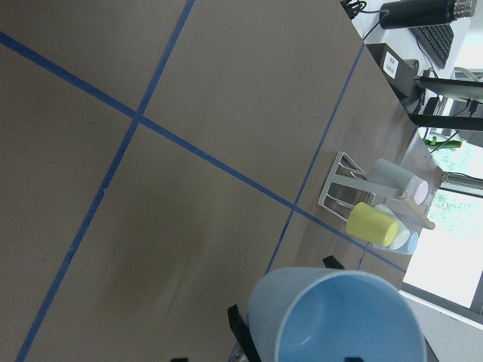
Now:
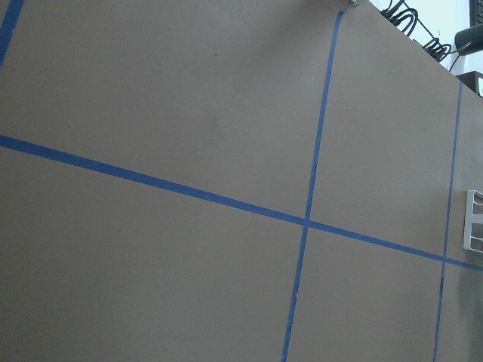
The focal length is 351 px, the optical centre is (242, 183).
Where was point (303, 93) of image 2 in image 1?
out of view
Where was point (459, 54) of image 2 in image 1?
[379, 24]
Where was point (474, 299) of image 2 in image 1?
[314, 253]
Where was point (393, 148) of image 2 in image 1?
[268, 79]
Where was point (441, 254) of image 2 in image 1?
[292, 202]
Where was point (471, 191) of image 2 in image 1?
[340, 153]
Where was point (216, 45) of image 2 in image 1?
out of view
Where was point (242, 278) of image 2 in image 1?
[32, 149]
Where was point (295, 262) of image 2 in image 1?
[112, 154]
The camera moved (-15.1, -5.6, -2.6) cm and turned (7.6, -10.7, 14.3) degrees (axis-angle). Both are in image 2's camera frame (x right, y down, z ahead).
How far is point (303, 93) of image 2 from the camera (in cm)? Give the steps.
Same point in image 1: out of view, so can't triangulate
Depth by eye ≈ 51.3 cm
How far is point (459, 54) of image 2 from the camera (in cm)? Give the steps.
Same point in image 1: (379, 24)
Lens distortion: small
With the camera's turn undone = (379, 24) rotated by (-7.6, 10.7, -14.3) degrees = (409, 29)
Disparity in x = 409 - 459 = -50 px
Pixels from centre = 409 - 242 = 167 px
Depth = (focal length · move right - pixels from centre · move ahead) / disparity = (351 · (-15.1) - 167 · (-2.6)) / (-50) = (-5300.1 - (-434.2)) / (-50) = -4865.9 / (-50) = 97.3 cm
